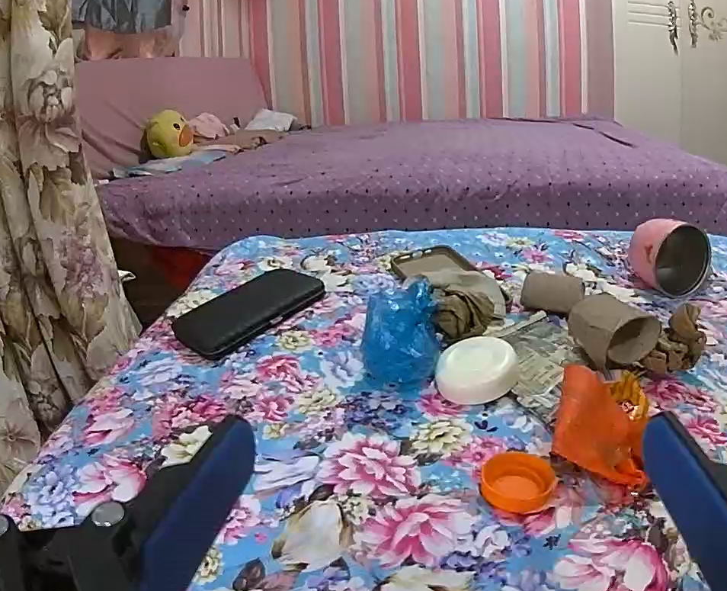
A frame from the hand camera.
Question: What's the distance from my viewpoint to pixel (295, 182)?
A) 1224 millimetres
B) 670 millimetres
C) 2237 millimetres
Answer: A

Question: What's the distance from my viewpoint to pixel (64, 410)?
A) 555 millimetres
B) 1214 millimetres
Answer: A

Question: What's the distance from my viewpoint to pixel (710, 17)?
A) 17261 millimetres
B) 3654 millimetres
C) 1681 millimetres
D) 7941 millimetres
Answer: C

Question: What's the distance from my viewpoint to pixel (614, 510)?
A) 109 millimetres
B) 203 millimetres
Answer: B

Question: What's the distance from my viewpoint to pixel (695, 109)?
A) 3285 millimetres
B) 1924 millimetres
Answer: B

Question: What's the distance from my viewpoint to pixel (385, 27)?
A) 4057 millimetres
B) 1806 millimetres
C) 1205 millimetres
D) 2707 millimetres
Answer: D

